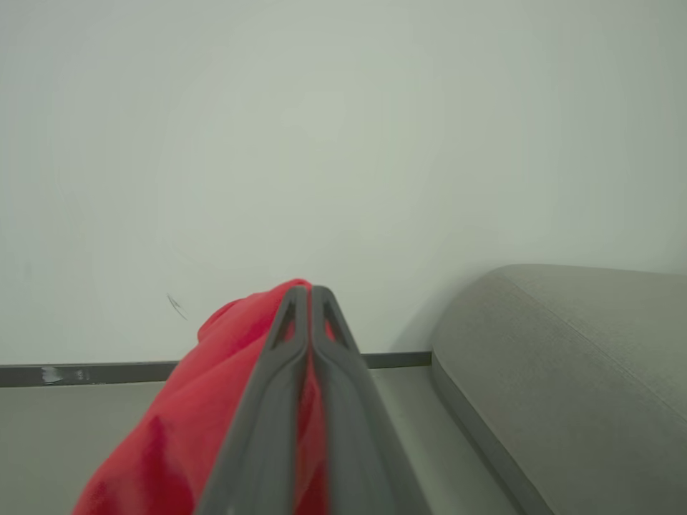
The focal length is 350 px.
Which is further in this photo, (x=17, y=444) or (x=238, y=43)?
(x=17, y=444)

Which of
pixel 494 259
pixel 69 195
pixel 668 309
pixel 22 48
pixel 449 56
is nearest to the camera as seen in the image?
pixel 22 48

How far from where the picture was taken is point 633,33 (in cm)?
56.6

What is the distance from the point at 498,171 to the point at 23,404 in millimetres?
865

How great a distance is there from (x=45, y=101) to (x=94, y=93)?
0.054 meters

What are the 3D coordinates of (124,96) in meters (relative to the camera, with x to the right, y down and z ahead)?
(-0.256, -0.189, 0.387)

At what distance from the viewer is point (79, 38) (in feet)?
1.124

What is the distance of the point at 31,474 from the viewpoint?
1.429 feet

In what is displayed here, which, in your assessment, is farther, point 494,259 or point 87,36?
point 494,259

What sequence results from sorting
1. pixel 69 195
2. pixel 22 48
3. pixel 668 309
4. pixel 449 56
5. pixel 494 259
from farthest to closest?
pixel 494 259, pixel 668 309, pixel 449 56, pixel 69 195, pixel 22 48

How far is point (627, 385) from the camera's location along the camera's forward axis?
0.455m

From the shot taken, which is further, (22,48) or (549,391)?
(549,391)

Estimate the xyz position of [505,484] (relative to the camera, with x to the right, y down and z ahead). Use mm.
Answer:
(270, 381, 614)

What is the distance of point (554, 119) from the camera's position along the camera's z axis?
1.993 feet

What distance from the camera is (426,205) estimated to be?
61.8 cm

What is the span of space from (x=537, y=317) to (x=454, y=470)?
31.5 centimetres

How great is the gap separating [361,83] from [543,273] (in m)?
0.438

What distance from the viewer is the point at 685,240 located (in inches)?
37.71

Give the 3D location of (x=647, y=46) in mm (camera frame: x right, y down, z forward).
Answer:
(503, -348, 589)

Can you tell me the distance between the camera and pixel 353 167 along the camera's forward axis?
0.534 metres

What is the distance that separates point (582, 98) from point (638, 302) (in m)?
0.344

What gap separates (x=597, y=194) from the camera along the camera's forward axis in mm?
742

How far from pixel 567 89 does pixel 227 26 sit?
0.529 m
